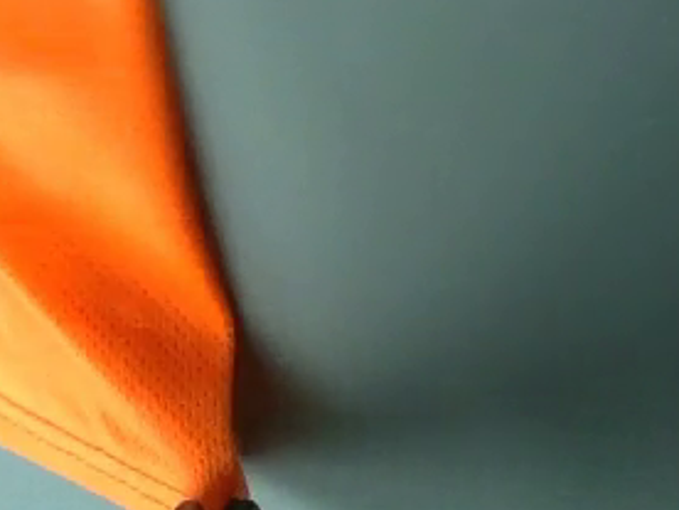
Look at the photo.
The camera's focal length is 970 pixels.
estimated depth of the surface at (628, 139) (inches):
3.2
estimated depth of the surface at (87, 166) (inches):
5.3
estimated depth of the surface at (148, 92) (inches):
4.8
